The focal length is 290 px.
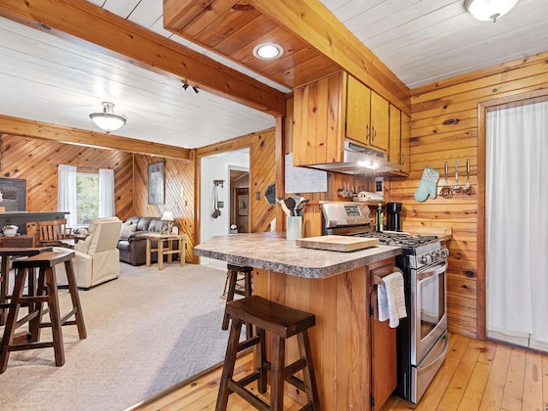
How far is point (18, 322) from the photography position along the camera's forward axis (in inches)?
79.6

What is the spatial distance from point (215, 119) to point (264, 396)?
3.37m

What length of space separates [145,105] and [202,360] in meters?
2.87

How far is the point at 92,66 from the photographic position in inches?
95.6

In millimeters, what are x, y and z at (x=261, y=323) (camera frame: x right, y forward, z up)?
(-62, 1378, -566)

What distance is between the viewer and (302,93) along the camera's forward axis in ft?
7.38

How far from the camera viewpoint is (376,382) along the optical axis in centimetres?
156

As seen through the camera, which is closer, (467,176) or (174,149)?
(467,176)

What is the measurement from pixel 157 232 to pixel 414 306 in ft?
18.0

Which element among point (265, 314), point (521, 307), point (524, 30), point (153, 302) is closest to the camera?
point (265, 314)

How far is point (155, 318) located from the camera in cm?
300

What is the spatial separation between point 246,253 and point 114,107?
3.14m

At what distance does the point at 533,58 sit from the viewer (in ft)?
7.93

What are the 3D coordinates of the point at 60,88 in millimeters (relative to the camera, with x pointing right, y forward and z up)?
(-2219, 2873, 1210)

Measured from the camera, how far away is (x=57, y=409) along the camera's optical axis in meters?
1.62

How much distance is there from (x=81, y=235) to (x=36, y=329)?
3985 millimetres

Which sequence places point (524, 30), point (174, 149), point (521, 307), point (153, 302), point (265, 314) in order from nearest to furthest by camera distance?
point (265, 314), point (524, 30), point (521, 307), point (153, 302), point (174, 149)

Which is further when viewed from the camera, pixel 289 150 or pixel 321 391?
pixel 289 150

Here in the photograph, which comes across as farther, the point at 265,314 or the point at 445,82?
the point at 445,82

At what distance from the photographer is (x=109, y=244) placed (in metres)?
4.26

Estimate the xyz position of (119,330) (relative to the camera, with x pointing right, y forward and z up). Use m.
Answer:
(-1.48, 2.68, -1.20)

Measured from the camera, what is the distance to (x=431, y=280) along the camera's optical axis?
195 centimetres

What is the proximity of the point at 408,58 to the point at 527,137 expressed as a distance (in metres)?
1.29
